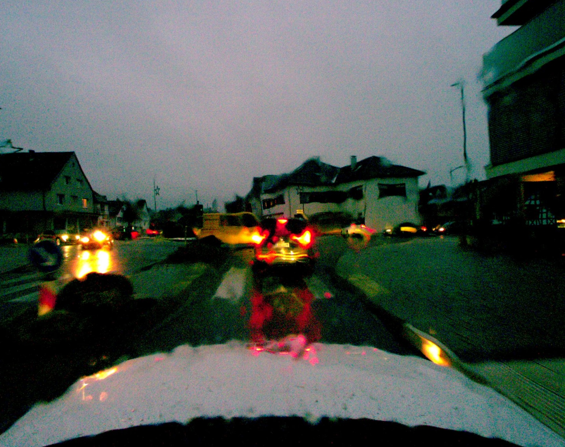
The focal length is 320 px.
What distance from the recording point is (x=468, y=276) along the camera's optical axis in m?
7.73

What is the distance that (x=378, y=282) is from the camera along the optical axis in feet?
25.6

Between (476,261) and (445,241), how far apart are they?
8.17 m

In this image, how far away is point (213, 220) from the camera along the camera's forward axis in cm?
1774

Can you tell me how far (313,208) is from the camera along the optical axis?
161 feet

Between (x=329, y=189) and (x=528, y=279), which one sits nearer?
(x=528, y=279)

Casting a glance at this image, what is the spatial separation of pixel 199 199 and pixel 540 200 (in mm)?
12472

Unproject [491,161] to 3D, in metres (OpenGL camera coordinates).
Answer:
(8.17, 2.39, -13.11)

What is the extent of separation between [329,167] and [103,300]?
53973 millimetres

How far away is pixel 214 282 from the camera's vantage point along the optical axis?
8.04m

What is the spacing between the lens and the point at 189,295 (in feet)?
21.9

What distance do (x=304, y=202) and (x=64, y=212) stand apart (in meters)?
33.0

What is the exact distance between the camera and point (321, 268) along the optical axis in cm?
1048

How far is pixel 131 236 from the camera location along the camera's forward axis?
119ft

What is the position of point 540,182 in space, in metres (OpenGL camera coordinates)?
(9.99, 1.60, -13.11)

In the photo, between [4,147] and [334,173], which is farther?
[334,173]

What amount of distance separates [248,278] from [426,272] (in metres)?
4.70

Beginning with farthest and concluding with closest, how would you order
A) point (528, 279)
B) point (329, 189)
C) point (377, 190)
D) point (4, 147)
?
point (329, 189) → point (377, 190) → point (4, 147) → point (528, 279)

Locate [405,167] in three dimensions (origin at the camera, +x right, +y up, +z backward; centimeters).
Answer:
(1635, 743, -4394)

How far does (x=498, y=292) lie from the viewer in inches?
240

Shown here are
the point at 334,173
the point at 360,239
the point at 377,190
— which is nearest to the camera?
the point at 360,239

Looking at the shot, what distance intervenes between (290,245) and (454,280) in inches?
157

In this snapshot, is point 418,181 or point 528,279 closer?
point 528,279
